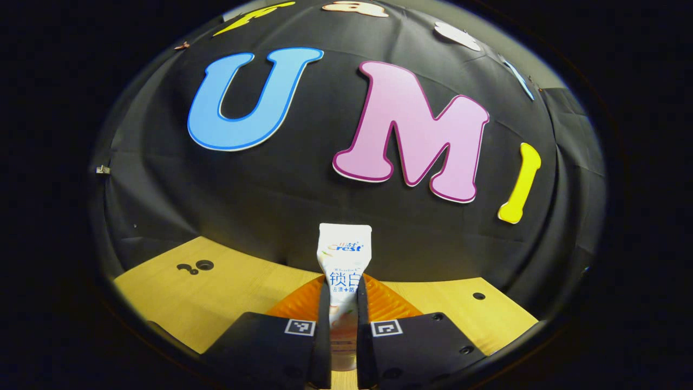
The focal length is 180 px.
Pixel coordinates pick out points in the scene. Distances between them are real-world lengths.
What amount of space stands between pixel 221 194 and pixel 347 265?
394 mm

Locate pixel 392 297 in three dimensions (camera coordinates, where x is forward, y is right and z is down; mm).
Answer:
(97, 32, 75)

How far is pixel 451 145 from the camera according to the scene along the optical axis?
0.315m

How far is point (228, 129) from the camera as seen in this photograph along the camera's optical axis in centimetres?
28.0

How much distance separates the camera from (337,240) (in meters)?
0.144

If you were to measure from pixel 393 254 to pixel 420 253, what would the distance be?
78 millimetres

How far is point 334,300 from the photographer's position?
0.106m

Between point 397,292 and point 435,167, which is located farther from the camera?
point 397,292

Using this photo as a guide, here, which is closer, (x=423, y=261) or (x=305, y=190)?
(x=305, y=190)

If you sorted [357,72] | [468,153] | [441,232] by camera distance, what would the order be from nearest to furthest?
[357,72] → [468,153] → [441,232]

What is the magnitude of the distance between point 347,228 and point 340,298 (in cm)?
7.0

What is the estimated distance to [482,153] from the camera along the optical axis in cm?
31.7

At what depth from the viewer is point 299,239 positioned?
400 mm

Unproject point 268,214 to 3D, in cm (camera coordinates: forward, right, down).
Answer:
(37.3, -18.1, 4.0)

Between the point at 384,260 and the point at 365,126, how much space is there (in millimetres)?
368

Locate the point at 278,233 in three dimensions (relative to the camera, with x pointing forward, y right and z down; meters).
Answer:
(0.396, -0.166, 0.096)

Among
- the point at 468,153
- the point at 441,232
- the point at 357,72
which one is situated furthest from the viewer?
the point at 441,232

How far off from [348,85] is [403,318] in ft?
1.288

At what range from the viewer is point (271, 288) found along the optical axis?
34.1 centimetres

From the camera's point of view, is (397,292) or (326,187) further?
(397,292)

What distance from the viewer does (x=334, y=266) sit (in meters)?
0.128

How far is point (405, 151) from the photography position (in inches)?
12.70

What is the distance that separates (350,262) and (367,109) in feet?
1.007
